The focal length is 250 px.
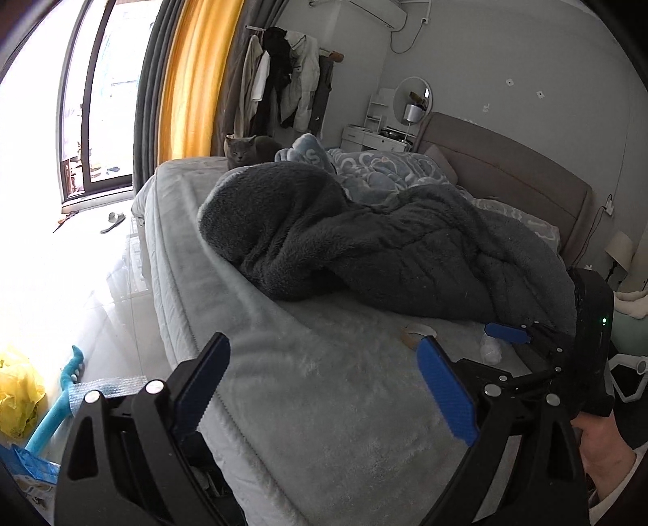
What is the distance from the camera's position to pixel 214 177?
2.427ft

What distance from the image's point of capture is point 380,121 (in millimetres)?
2177

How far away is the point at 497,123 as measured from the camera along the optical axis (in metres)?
1.400

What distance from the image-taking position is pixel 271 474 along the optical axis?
164mm

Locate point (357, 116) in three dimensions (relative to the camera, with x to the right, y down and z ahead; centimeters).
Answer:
(37.0, -159.1, 224.6)

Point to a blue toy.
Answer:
[61,401]

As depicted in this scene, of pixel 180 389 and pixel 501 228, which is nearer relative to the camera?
pixel 180 389

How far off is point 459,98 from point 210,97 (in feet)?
6.652

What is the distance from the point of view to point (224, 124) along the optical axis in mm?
1366

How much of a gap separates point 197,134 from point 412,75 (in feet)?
6.787

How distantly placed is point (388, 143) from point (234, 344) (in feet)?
7.141

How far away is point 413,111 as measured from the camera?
5.813 feet

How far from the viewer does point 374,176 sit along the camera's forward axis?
0.758 m

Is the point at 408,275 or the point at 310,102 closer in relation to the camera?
the point at 408,275

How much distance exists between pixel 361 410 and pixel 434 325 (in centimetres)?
22.7

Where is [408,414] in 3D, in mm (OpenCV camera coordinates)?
(96, 164, 231)

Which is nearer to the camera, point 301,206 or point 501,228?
point 301,206

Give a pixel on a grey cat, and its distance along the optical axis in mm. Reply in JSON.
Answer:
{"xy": [247, 150], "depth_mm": 762}

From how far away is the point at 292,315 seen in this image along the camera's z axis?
0.338 metres
